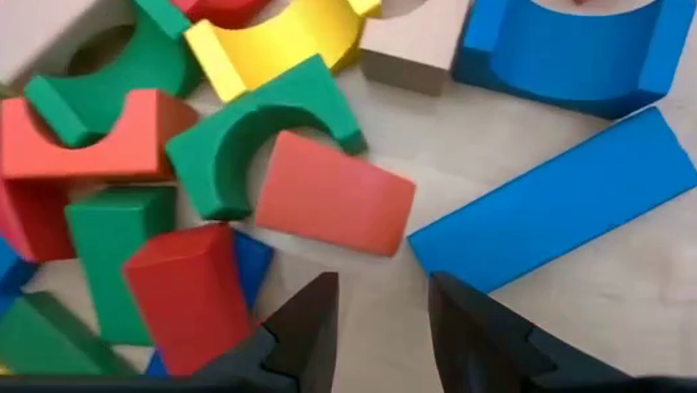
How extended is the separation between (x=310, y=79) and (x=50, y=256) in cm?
11.7

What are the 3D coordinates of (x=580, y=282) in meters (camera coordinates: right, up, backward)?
(0.082, -0.031, -0.151)

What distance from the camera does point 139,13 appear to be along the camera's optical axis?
15.8cm

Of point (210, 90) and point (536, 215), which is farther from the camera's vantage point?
point (210, 90)

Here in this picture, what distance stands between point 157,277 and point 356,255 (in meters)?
0.070

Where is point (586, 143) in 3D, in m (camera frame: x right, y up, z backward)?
(0.078, 0.017, -0.140)

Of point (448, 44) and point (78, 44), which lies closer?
point (448, 44)

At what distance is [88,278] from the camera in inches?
6.34

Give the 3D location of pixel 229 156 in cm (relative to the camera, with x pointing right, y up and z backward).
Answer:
(-4.1, 1.4, -14.8)

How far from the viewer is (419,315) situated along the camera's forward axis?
0.158 meters

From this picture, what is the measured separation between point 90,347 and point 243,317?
71mm

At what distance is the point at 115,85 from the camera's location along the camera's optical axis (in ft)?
0.539

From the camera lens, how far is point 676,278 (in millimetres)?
147

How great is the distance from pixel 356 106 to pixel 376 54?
29mm

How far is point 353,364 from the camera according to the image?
0.159 meters

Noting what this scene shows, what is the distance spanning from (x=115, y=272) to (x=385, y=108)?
0.119 metres

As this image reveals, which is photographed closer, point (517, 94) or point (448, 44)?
point (448, 44)

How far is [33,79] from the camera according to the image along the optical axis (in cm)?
15.0

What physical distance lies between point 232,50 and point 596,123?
130 mm

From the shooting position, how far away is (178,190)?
0.562ft

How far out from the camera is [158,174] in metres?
0.147
